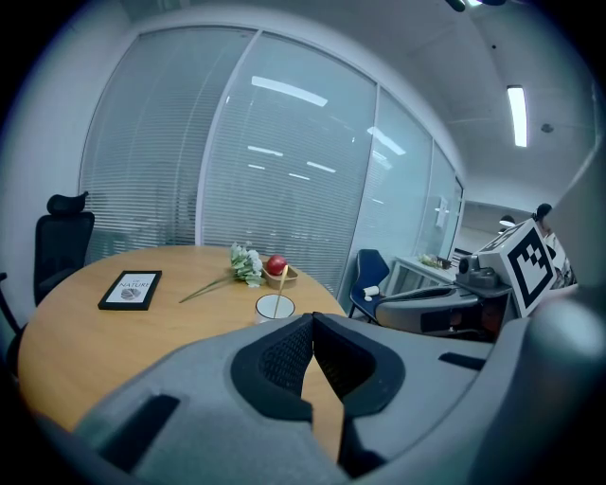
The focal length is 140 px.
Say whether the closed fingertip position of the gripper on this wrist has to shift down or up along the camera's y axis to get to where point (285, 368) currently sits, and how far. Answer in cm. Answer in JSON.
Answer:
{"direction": "down", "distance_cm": 1.9}

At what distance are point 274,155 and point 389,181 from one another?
0.99 meters

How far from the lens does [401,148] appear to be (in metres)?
1.06

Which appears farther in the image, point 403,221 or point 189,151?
point 403,221

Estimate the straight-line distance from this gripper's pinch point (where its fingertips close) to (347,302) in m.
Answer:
1.32

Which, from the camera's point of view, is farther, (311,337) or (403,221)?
(403,221)

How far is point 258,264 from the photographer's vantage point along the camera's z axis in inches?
19.36

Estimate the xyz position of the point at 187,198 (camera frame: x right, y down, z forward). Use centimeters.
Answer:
(-67.5, -25.4, 65.9)

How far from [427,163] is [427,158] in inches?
2.43

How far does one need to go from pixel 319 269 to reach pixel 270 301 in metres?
0.82

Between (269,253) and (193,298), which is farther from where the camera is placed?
(269,253)

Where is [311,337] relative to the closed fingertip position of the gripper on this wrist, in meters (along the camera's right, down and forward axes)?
(-0.003, 0.018, -0.014)

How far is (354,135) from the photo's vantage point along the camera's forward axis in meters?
0.89

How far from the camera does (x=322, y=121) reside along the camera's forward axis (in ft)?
2.59

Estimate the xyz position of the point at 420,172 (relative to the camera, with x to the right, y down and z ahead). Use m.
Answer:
(1.289, -0.786, 1.251)

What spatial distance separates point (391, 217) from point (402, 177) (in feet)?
1.37

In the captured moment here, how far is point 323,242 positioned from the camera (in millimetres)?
1029

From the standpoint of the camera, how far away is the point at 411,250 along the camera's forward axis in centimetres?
148.2

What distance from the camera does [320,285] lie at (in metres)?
0.57

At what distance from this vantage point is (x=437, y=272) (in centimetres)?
98.3

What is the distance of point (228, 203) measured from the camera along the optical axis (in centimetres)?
75.1

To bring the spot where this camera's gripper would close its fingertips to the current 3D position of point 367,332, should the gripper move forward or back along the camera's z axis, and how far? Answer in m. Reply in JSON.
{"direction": "back", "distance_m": 0.038}

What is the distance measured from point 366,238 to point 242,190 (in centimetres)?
100.1

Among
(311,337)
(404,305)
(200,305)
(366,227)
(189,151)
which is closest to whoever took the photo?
(311,337)

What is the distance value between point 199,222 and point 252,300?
61.0 centimetres

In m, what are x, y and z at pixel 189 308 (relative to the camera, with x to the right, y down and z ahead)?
(-0.295, 0.167, 0.288)

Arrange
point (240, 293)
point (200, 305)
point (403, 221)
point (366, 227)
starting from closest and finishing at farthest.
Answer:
1. point (200, 305)
2. point (240, 293)
3. point (366, 227)
4. point (403, 221)
